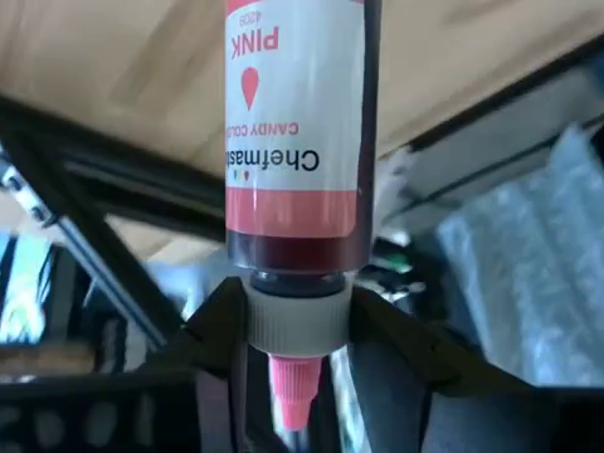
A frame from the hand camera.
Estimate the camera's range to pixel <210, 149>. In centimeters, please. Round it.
About 29 cm from the camera.
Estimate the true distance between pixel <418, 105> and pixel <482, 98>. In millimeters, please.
Roughly 42 mm.
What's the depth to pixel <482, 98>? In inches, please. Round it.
Depth: 11 in.
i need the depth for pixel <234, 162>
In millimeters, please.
85 mm.
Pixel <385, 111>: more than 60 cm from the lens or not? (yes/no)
no
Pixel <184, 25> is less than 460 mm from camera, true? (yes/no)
yes
